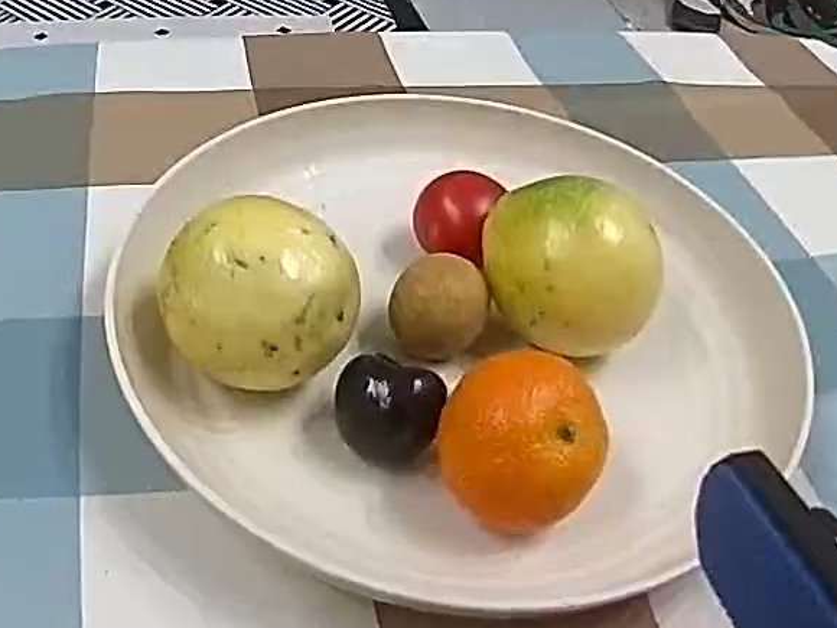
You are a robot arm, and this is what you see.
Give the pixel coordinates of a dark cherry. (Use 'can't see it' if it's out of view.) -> 391,407
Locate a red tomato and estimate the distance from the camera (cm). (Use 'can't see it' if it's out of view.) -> 458,212, 31 cm
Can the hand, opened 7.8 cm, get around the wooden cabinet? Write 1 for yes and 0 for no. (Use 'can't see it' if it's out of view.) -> can't see it
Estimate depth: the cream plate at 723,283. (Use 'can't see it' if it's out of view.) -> ~31 cm
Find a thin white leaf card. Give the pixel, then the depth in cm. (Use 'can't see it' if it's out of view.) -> can't see it
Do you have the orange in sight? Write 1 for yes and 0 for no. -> 1
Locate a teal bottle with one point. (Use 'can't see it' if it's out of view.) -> can't see it
